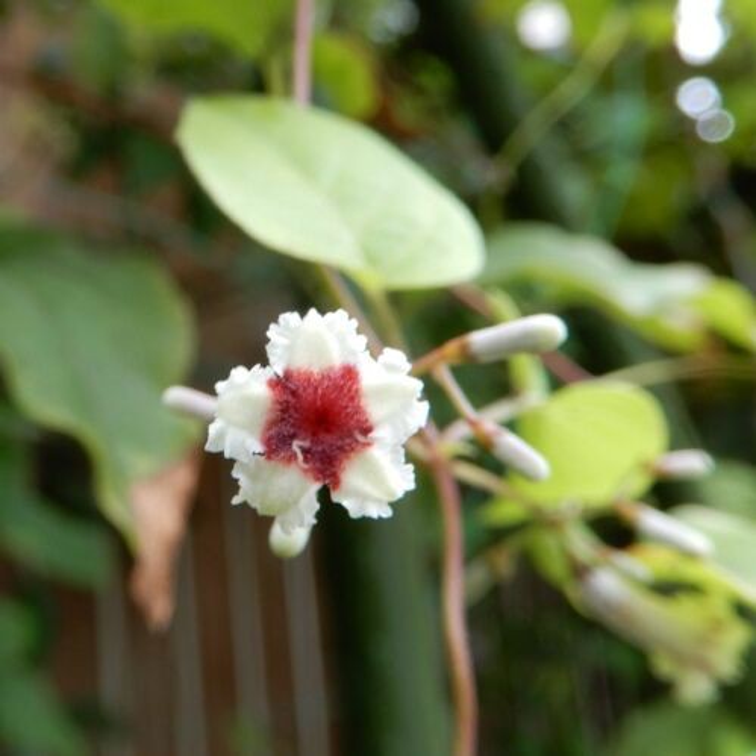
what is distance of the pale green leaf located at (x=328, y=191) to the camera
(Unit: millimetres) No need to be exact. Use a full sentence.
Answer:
The range from the camera to the pale green leaf located at (x=328, y=191) is 121 mm.
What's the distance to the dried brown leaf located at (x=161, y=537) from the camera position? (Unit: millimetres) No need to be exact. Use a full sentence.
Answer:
The estimated depth of the dried brown leaf located at (x=161, y=537) from the camera is 132 mm.
